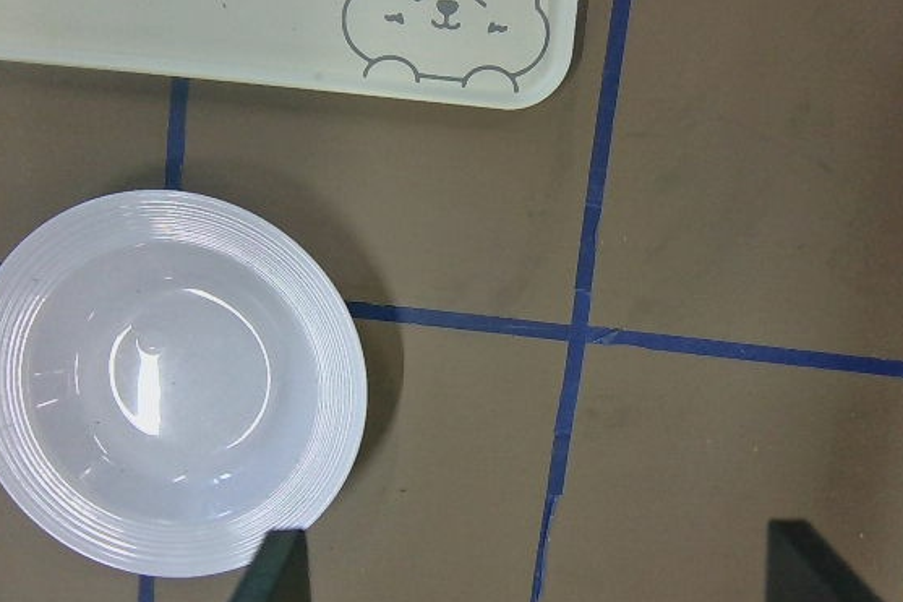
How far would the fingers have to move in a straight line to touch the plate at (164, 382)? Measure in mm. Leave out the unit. 347
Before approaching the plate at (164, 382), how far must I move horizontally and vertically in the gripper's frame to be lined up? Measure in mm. 198 to the left / 40 down
